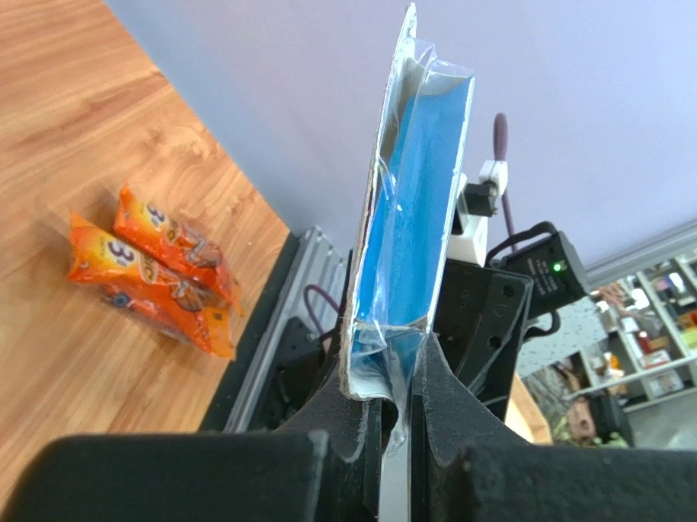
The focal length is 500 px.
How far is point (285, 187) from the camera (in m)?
0.753
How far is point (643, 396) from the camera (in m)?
4.179
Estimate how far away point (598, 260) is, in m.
0.816
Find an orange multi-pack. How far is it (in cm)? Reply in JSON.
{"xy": [145, 288], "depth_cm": 39.9}
